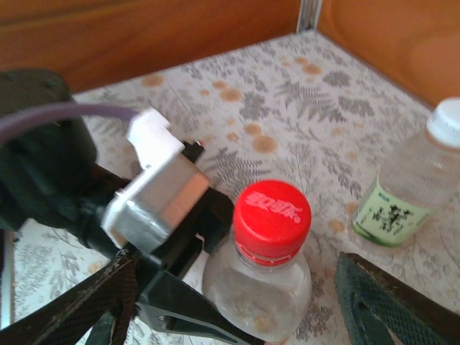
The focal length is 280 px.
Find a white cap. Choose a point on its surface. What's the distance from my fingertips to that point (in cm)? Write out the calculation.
Where the fingertips would meet: pixel (236, 268), depth ≈ 9.6 cm
White cap: pixel (443, 123), depth ≈ 20.8 cm
Ahead = object depth - fingertip depth = 20.8 - 9.6 = 11.2 cm
Right of the fingertips ≈ 15.7 cm
Down from the fingertips ≈ -7.1 cm
Distance = sqrt(ahead^2 + right^2 + down^2) = sqrt(11.2^2 + 15.7^2 + (-7.1)^2) = 20.6 cm
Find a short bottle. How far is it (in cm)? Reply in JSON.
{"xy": [267, 215], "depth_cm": 10.1}
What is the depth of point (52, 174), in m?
0.169
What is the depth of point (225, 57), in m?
0.643
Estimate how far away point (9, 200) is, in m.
0.167
